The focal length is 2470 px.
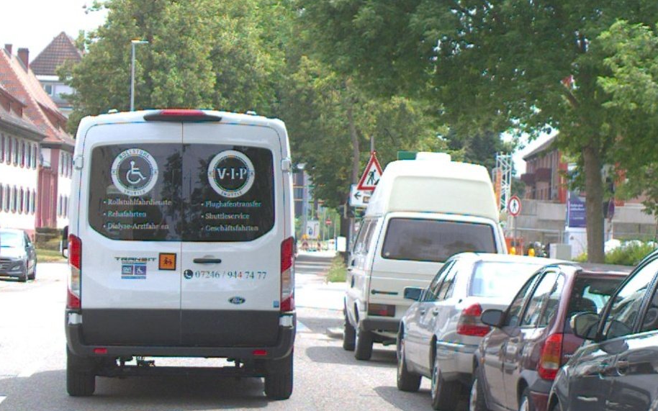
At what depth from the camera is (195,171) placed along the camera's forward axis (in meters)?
20.4

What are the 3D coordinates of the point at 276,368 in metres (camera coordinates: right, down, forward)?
(-0.45, 1.41, 21.41)

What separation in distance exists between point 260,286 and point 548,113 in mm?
27683

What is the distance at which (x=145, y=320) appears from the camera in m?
20.3

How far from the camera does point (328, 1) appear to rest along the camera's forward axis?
1723 inches

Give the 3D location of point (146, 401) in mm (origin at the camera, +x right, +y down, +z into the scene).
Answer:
(-1565, 1670, 21096)

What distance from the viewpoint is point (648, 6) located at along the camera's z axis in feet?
137

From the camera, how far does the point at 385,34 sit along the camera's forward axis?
4345 cm

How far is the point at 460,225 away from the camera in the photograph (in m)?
29.7

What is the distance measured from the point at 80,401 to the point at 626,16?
22380 millimetres

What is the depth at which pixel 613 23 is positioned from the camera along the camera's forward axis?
4170 cm

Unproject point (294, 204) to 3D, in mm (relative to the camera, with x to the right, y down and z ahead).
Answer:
(-291, -11, 20474)

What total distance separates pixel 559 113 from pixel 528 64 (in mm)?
2834

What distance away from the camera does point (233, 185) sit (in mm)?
20417

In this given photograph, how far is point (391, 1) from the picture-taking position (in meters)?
42.7
